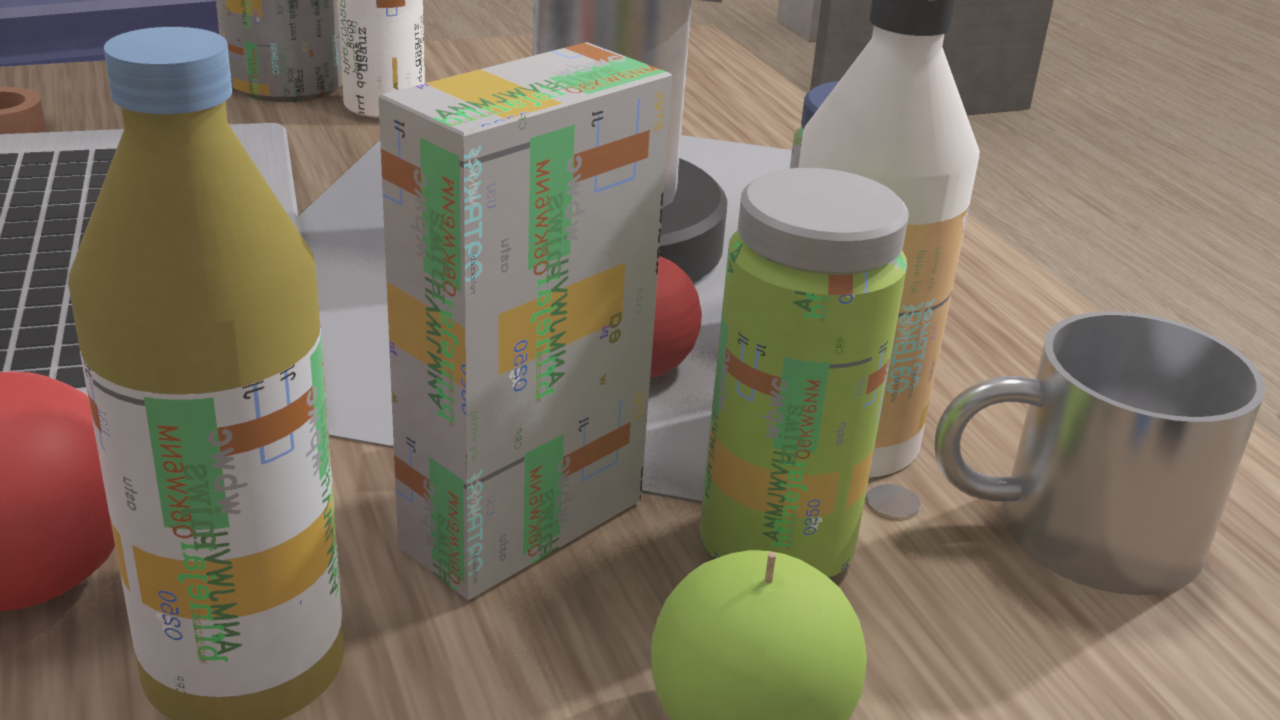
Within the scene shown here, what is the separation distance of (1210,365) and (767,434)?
7.56 inches

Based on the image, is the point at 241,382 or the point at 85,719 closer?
the point at 241,382

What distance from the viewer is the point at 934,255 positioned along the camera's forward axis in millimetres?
511

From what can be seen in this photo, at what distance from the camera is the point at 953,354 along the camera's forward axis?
0.66 m

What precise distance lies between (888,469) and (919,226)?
0.373 feet

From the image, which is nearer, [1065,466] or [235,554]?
[235,554]

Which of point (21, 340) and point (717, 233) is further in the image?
point (717, 233)

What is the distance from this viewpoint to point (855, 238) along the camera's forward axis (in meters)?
0.42

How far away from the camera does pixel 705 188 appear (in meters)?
0.72

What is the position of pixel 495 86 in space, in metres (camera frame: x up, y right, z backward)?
(0.087, -0.046, -0.423)

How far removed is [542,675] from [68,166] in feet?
1.53

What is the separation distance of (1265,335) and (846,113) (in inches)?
79.21

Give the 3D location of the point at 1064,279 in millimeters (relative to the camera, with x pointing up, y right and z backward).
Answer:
(144, 760, -2392)

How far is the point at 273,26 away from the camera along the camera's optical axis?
862mm

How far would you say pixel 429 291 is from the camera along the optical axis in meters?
0.43

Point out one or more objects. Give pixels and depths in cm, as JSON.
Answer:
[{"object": "box", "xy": [520, 303], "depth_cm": 43.5}, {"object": "mug", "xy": [1112, 459], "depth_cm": 48.1}]

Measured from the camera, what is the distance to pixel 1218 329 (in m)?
2.26

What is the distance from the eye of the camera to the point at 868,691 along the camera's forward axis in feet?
1.49
